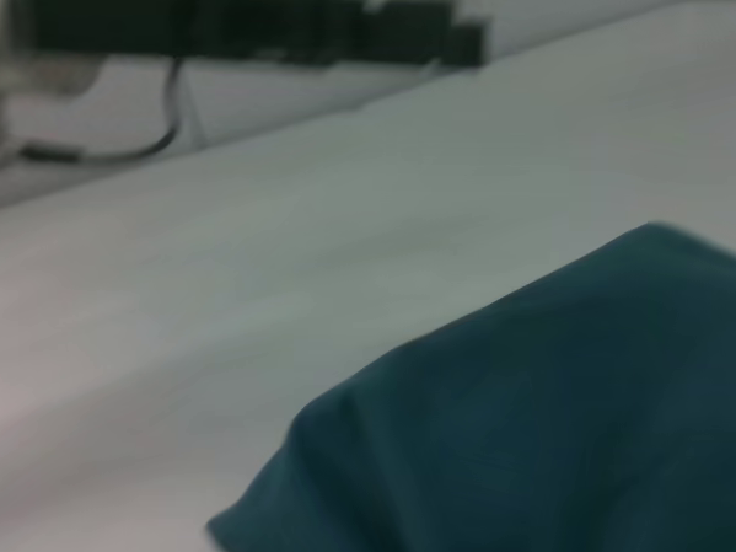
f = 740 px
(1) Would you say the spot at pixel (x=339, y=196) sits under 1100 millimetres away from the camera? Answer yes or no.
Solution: Yes.
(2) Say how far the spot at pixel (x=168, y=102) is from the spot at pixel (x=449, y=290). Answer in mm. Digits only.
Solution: 504
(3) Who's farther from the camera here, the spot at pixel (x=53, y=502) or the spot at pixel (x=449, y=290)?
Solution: spot at pixel (x=449, y=290)
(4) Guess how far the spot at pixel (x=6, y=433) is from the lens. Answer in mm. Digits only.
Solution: 364
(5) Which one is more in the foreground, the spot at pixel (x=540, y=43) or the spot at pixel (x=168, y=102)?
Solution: spot at pixel (x=168, y=102)
